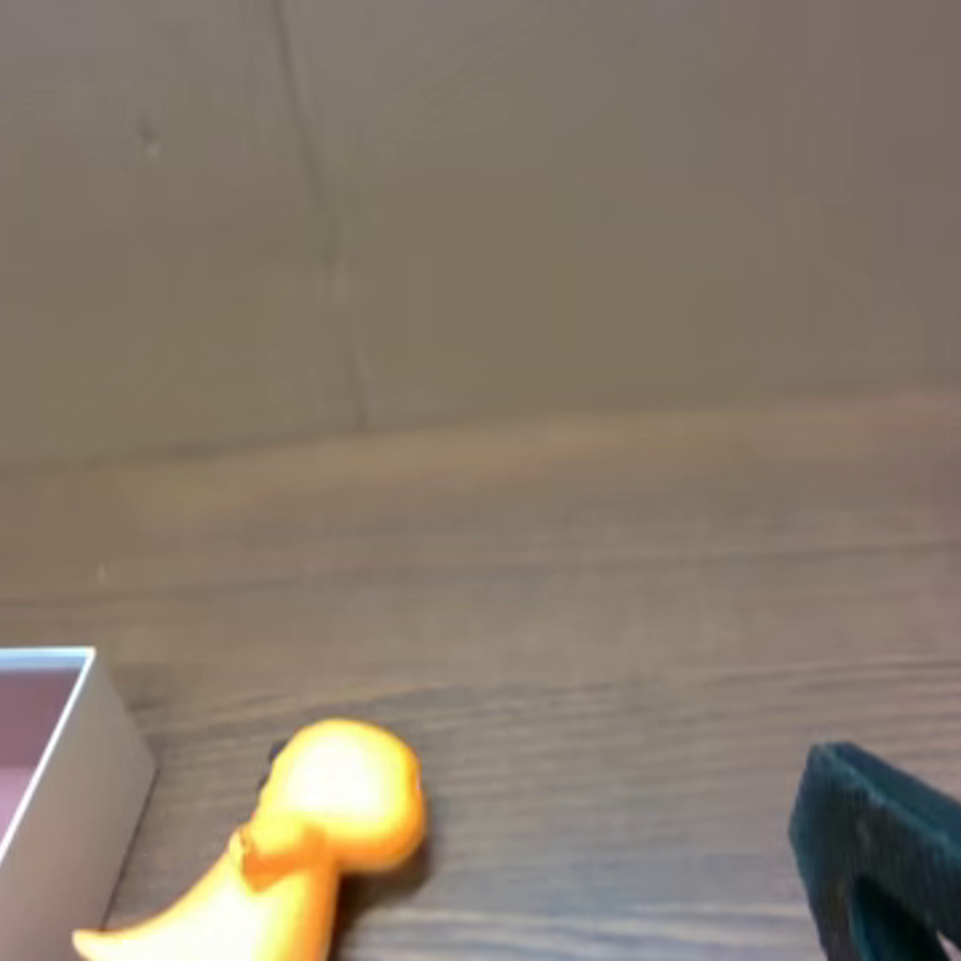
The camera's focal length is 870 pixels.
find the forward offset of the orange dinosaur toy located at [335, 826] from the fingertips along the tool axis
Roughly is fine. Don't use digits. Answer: Nineteen centimetres
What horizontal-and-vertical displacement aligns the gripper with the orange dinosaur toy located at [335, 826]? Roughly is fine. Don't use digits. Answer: Left by two centimetres, down by twenty centimetres
